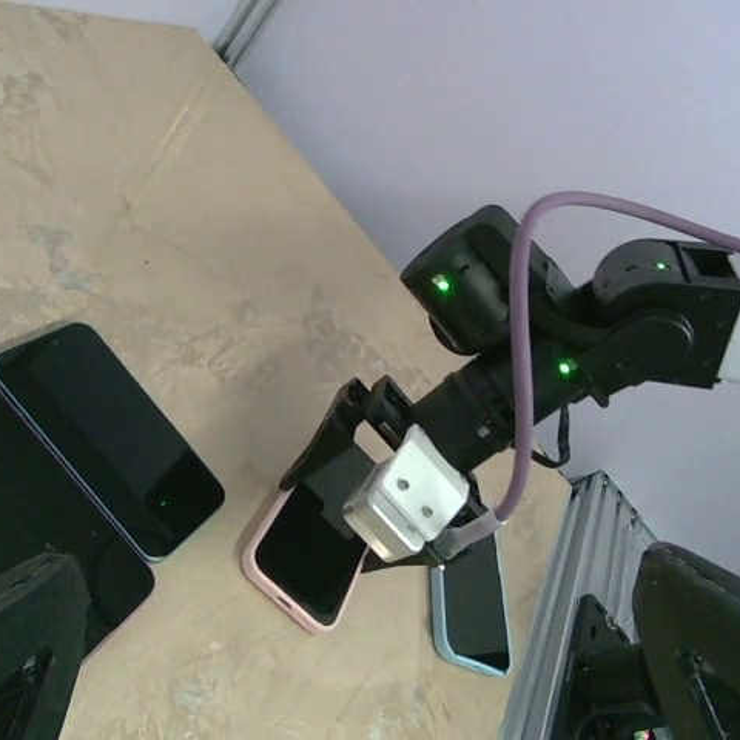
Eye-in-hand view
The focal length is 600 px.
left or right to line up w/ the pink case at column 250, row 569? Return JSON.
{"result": "left"}
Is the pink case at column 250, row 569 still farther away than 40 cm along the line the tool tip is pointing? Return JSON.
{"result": false}
